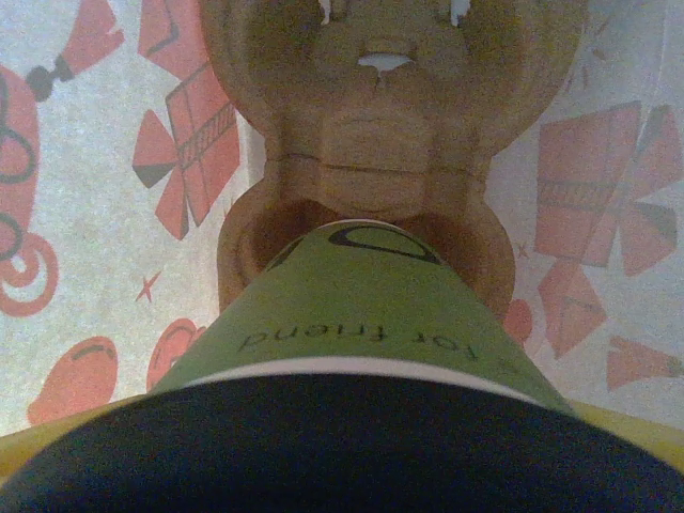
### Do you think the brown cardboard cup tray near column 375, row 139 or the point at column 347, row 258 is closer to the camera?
That would be the point at column 347, row 258.

